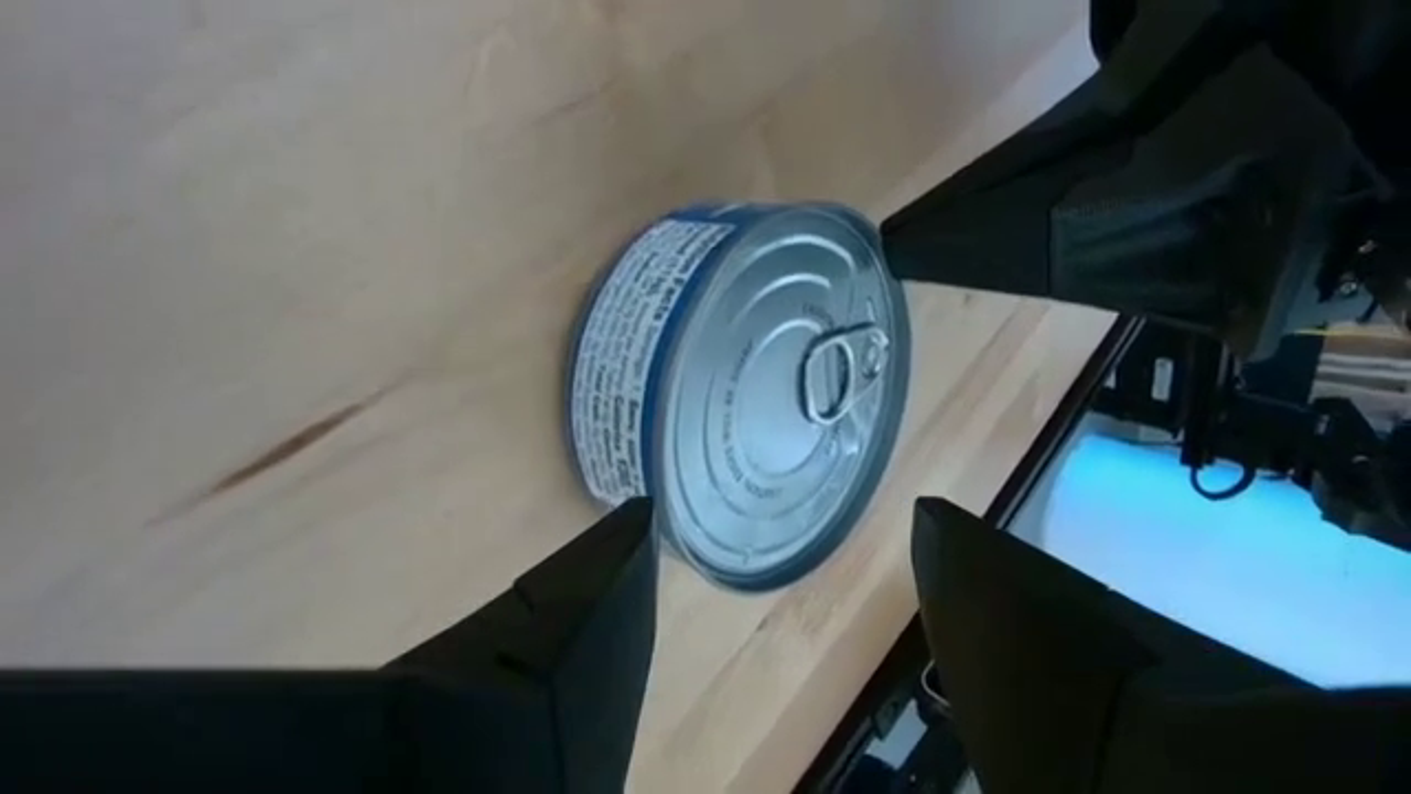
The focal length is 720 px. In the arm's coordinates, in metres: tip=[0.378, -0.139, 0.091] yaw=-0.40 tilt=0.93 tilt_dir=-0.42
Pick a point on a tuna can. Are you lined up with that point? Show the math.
Tuna can: pixel (741, 345)
Going straight down, the gripper lands at: (492, 426)
Error right in the picture ≈ 0.028 m
Error up in the picture ≈ 0.017 m
Picture right, in the arm's axes = (cos(yaw), sin(yaw)) = (cos(-0.40), sin(-0.40)) = (0.921, -0.389)
Picture up, in the arm's axes = (-sin(yaw), cos(yaw)) = (0.389, 0.921)
Move = error right * picture right + error up * picture up = 0.028 * (0.921, -0.389) + 0.017 * (0.389, 0.921) = (0.032, 0.005) m
Target = tip + move = (0.378, -0.139) + (0.032, 0.005) = (0.410, -0.134) m
Length of the move = sqrt(0.032^2 + 0.005^2) = 0.032 m
Lined up (within 0.02 m)? 0.032 >= 0.02, so no
